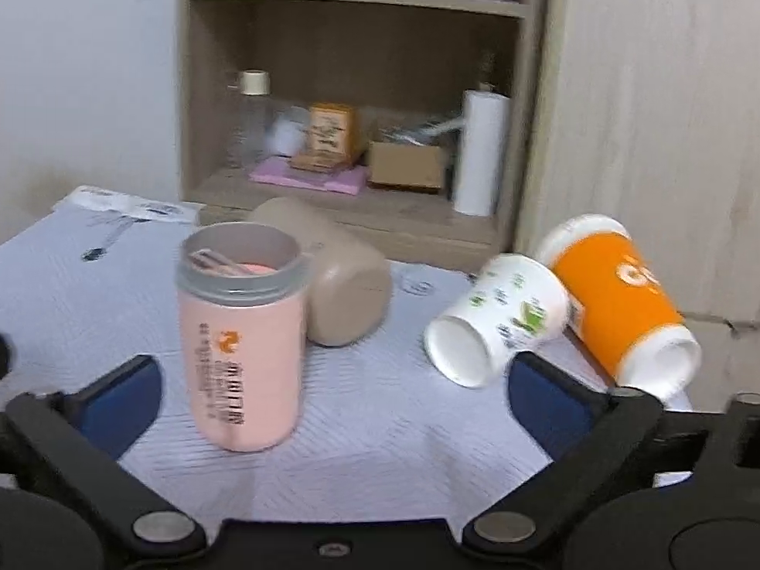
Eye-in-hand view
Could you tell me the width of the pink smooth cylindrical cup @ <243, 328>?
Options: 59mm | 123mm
59mm
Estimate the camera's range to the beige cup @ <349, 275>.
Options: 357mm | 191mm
357mm
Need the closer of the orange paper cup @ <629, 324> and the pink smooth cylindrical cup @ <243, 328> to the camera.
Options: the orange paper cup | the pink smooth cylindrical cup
the pink smooth cylindrical cup
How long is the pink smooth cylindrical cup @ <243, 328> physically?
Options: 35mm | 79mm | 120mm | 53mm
120mm
